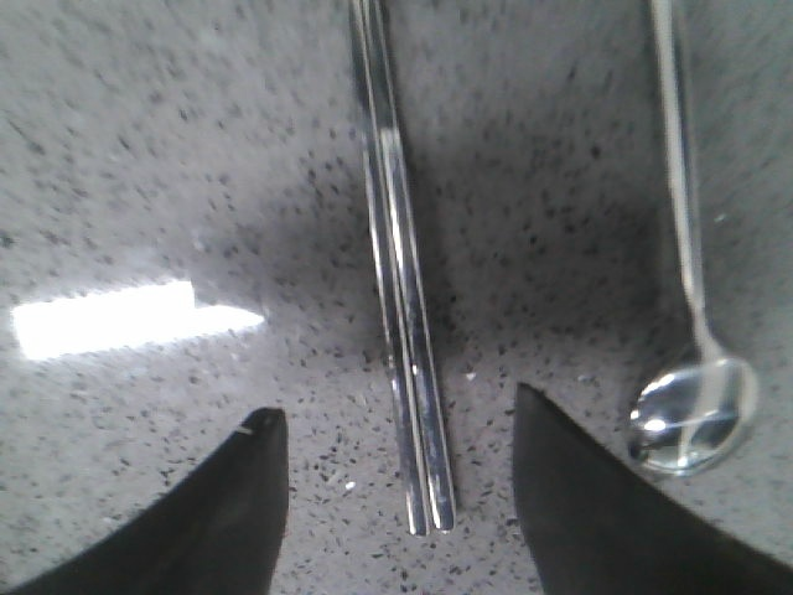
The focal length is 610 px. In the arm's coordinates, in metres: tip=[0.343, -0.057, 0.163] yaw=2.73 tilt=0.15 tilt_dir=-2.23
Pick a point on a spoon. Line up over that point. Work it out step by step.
Spoon: at (692, 414)
Where the gripper would land: (398, 359)
Offset right in the image ≈ 0.084 m
Offset up in the image ≈ -0.021 m
Image right, in the arm's axes = (cos(yaw), sin(yaw)) = (cos(2.73), sin(2.73)) = (-0.916, 0.400)
Image up, in the arm's axes = (-sin(yaw), cos(yaw)) = (-0.400, -0.916)
Move = offset right × image right + offset up × image up = 0.084 × (-0.916, 0.400) + (-0.021) × (-0.400, -0.916) = (-0.069, 0.053) m
New position = tip + move = (0.343, -0.057) + (-0.069, 0.053) = (0.274, -0.004) m
Distance to move = √((-0.069)² + 0.053²) = 0.087 m
Lined up to begin with (within 0.02 m)? 0.087 ≥ 0.02, so no
